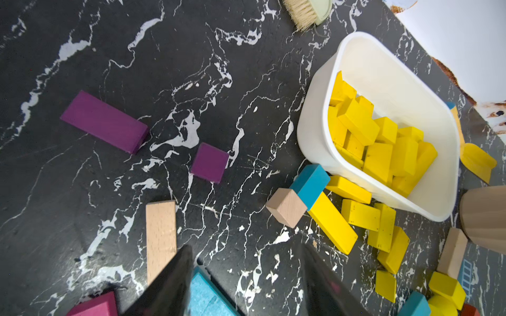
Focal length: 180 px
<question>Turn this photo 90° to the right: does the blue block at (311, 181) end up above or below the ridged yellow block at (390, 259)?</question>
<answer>Above</answer>
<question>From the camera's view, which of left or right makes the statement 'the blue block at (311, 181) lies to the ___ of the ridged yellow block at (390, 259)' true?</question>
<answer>Left</answer>
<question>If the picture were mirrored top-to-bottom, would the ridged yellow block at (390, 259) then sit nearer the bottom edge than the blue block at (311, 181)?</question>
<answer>No</answer>
